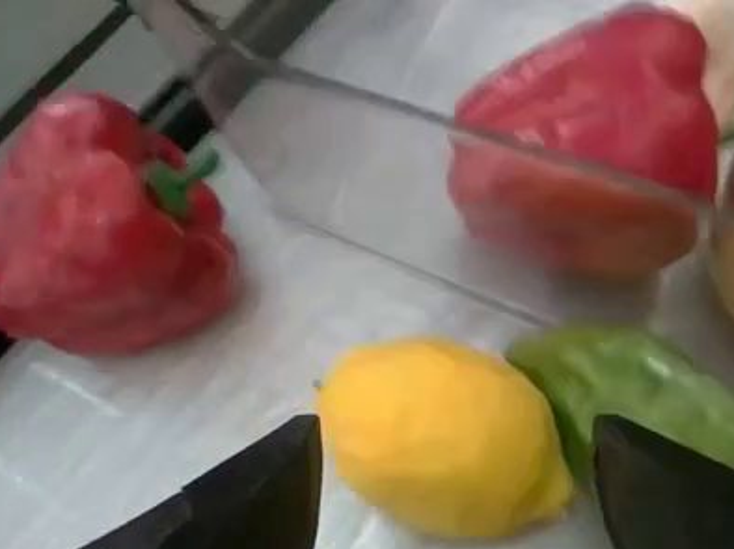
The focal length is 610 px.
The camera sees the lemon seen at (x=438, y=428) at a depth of 14.5 cm.
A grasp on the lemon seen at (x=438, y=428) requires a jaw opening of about 5.6 cm.
